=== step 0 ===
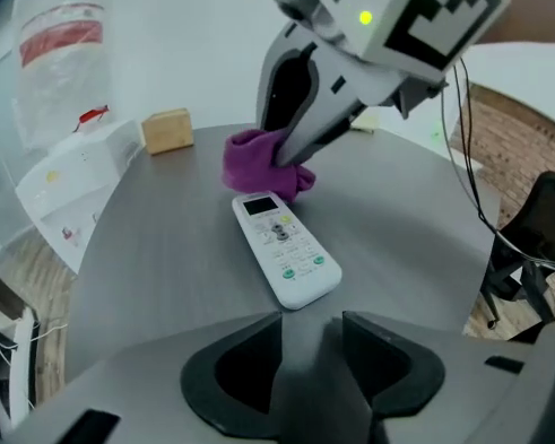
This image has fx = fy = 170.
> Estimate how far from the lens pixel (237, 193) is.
22.4 centimetres
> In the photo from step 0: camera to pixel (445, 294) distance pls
10.0 centimetres
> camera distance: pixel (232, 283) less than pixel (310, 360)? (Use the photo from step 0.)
no
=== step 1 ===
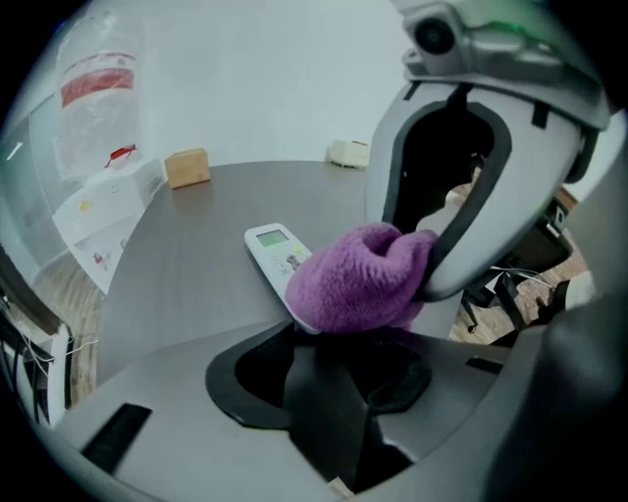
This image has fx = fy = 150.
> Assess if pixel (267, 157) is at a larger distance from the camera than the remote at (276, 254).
yes
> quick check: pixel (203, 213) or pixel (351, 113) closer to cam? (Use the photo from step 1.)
pixel (203, 213)
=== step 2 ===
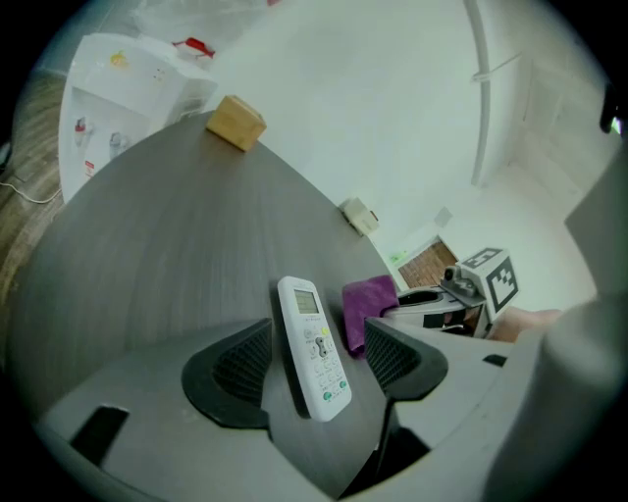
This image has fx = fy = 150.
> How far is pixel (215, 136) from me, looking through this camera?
23.5 centimetres
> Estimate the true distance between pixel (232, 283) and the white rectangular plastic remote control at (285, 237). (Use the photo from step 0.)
5.4 centimetres
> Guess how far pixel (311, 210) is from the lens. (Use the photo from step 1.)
25.9 centimetres
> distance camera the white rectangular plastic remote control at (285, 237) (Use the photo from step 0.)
13.2 centimetres
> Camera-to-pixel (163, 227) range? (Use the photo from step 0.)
17.6 centimetres
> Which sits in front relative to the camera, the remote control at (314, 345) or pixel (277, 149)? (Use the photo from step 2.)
the remote control at (314, 345)
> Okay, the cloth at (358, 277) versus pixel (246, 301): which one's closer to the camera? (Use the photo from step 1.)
the cloth at (358, 277)
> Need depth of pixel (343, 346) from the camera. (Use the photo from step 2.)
16.9 centimetres
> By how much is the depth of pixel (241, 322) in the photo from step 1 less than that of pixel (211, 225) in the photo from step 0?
7.8 centimetres
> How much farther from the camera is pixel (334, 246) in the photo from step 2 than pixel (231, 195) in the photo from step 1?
10.5 centimetres
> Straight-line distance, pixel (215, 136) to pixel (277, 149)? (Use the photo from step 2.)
33.1 centimetres
